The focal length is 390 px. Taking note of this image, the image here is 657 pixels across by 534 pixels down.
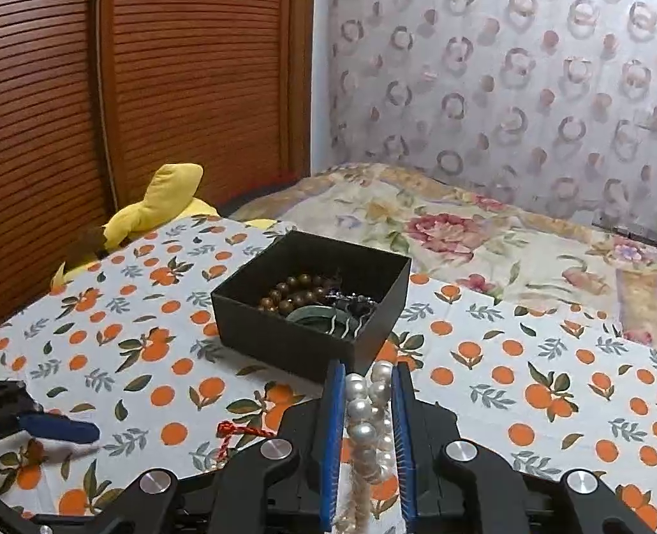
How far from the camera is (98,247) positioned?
62.0 cm

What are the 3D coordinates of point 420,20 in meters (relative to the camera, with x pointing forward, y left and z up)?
(1.790, -0.461, 1.343)

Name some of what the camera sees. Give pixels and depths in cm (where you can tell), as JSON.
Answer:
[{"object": "yellow plush toy", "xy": [160, 205], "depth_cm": 69.4}, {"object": "slatted wardrobe", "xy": [51, 71]}, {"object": "pearl necklace", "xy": [364, 422]}]

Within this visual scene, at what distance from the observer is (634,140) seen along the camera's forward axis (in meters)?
1.445

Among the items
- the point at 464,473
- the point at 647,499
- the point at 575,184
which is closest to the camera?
the point at 464,473

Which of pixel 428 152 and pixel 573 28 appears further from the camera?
pixel 428 152

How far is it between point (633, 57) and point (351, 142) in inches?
67.39

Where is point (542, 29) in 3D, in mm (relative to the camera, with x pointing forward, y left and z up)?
(1481, -1029, 1208)

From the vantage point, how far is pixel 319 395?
288 millimetres

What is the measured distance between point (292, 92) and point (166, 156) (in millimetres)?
610

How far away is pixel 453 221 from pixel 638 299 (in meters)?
0.640

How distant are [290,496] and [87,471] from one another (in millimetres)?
246

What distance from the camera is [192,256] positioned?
1.549 feet

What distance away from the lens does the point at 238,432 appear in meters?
0.257

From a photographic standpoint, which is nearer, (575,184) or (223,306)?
(223,306)

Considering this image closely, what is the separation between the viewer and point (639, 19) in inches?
45.50

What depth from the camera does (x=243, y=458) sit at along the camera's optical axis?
7.5cm

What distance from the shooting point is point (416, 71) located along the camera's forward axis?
76.38 inches
